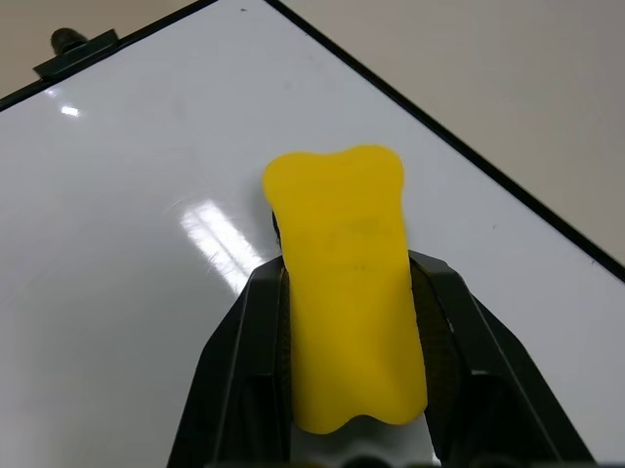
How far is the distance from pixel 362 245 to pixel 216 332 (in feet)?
0.129

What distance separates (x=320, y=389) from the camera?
0.080 m

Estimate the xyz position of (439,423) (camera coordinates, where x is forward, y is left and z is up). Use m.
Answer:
(0.070, -0.024, -0.035)

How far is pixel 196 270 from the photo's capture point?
0.378 feet

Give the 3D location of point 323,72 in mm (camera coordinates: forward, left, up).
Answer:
(145, -6, 61)

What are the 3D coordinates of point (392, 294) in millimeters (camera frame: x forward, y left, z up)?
(86, -19, -14)

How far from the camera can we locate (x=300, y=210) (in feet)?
0.309

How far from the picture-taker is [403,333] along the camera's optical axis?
83 mm

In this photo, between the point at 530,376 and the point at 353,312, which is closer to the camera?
the point at 530,376

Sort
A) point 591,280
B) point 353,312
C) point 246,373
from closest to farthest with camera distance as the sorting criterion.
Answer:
point 246,373, point 353,312, point 591,280

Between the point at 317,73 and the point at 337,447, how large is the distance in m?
0.124

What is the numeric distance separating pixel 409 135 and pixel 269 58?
0.203ft

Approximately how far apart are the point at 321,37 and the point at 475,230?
0.318 ft

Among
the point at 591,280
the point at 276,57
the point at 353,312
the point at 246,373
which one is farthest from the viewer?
the point at 276,57

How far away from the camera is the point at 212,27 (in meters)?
0.155

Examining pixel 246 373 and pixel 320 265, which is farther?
pixel 320 265

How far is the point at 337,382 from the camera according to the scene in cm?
8.0

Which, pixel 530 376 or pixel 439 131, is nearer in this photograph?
pixel 530 376

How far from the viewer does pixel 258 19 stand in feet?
0.514

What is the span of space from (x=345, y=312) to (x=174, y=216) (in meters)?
0.067

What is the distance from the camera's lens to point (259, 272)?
0.086 meters

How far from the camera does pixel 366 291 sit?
0.283 ft
